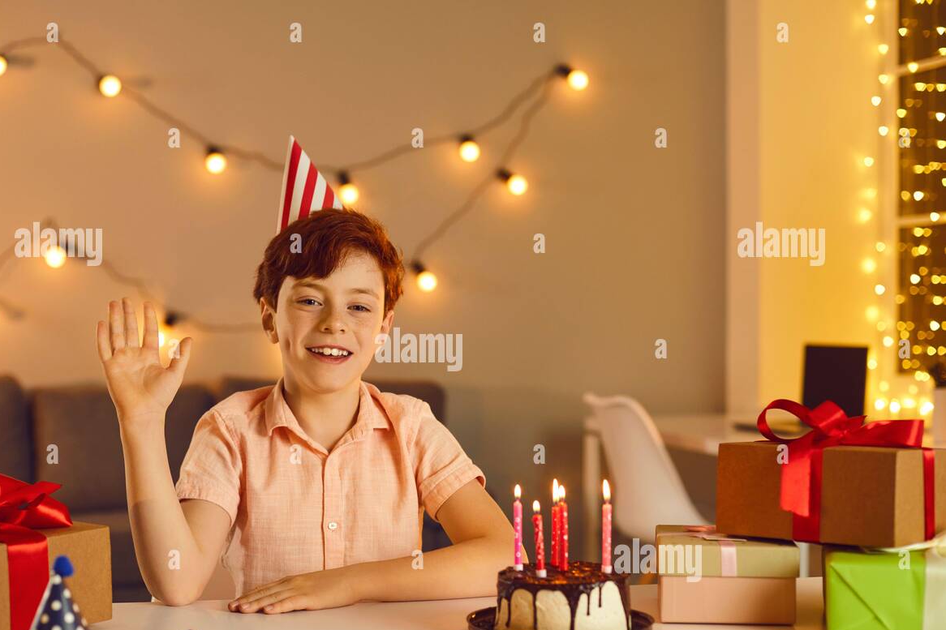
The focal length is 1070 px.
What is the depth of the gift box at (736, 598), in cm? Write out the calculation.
Endpoints: (658, 600), (796, 601)
True size ≈ 15.2 cm
Size in the image = √((796 - 658)² + (601 - 600)²) = 138 px
Depth = focal length · true size / size in the image = 1070 · 15.2 / 138 = 117.9 cm
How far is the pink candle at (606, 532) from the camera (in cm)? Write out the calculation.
Endpoints: (607, 479), (606, 573)
True size ≈ 9.7 cm
Size in the image = √((607 - 606)² + (573 - 479)²) = 94 px
Depth = focal length · true size / size in the image = 1070 · 9.7 / 94 = 110.4 cm
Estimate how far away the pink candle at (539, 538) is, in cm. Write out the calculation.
Endpoints: (536, 500), (542, 576)
True size ≈ 8.1 cm
Size in the image = √((542 - 536)² + (576 - 500)²) = 76 px
Depth = focal length · true size / size in the image = 1070 · 8.1 / 76 = 114.0 cm
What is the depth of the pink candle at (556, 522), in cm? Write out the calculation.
Endpoints: (556, 478), (555, 566)
True size ≈ 9.6 cm
Size in the image = √((556 - 555)² + (566 - 478)²) = 88 px
Depth = focal length · true size / size in the image = 1070 · 9.6 / 88 = 116.7 cm
